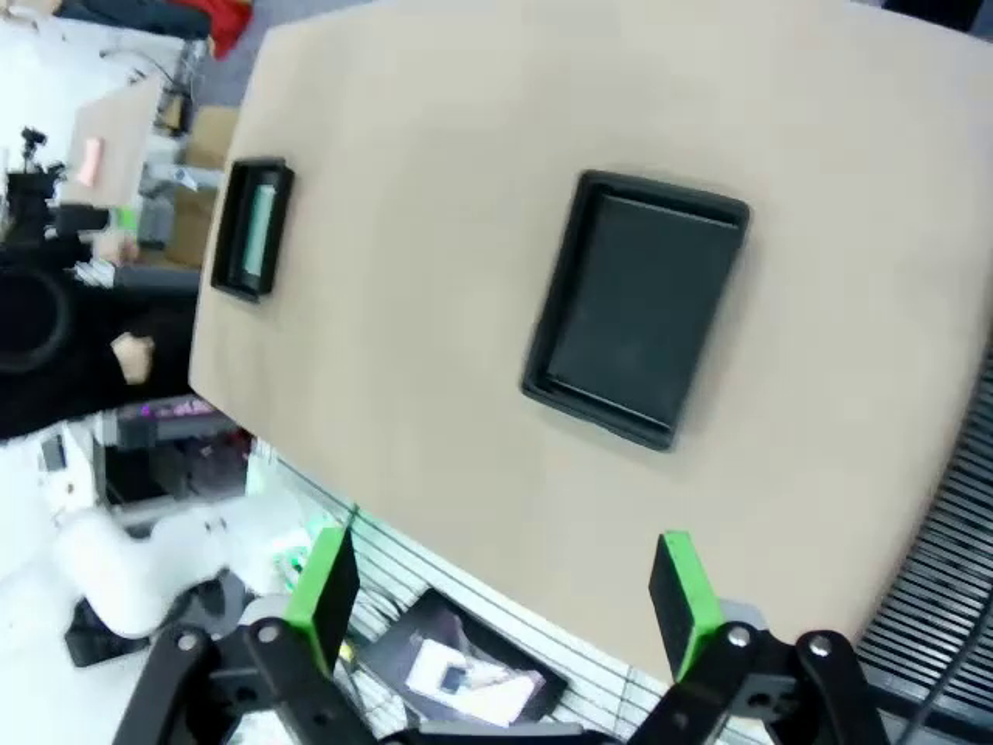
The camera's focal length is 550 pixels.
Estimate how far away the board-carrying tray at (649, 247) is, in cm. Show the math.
Real size: about 19.0 cm
Edge pixels: (598, 424), (668, 184)
Apparent size = sqrt((668 - 598)^2 + (424 - 184)^2) = 250 px
Depth = focal length * real size / apparent size = 550 * 19.0 / 250 = 41.8 cm
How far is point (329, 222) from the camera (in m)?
0.614
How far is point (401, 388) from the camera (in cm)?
56.6
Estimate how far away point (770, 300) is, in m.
0.374
